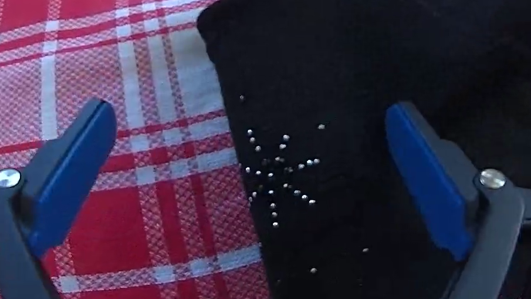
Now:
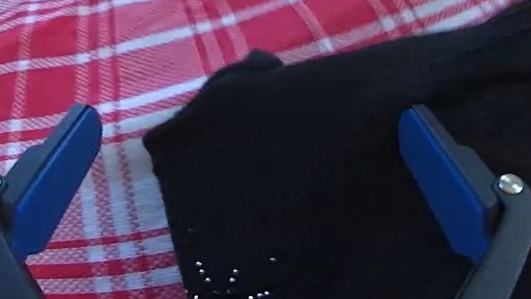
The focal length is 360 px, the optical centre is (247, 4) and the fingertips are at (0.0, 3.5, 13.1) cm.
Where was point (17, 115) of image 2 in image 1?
[54, 17]
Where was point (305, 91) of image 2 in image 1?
out of view
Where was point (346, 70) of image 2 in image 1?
out of view
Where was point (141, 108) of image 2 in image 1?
[185, 6]
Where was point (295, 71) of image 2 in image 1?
out of view
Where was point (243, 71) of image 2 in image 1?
out of view
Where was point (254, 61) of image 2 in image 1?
out of view
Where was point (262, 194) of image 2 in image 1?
[309, 69]
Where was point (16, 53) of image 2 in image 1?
out of view
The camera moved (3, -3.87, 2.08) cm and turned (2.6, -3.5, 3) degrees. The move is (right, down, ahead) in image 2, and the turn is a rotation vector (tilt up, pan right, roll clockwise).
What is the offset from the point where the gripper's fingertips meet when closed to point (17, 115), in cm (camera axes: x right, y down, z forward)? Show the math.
Match in image 1: (54, 17)
Lens distortion: too large to triangulate
Depth by eye ≈ 15.7 cm
Right of the camera ≈ -12.3 cm
Down from the camera ≈ 5.9 cm
Offset = (right, down, depth) − fingertips = (-12.3, 5.9, 15.7) − (0.0, 3.5, 13.1) = (-12.3, 2.4, 2.6) cm
Between the fingers? no
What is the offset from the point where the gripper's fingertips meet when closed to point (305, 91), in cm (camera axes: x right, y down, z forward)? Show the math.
Match in image 1: out of view, so can't triangulate
Depth by eye ≈ 13.7 cm
Right of the camera = (x − centre x) × depth ÷ focal length = (305 − 247) × 13.7 ÷ 360 = 2.2 cm
Down from the camera = (y − centre y) × depth ÷ focal length = (91 − 4) × 13.7 ÷ 360 = 3.3 cm
Offset = (right, down, depth) − fingertips = (2.2, 3.3, 13.7) − (0.0, 3.5, 13.1) = (2.2, -0.2, 0.6) cm
Between the fingers? maybe
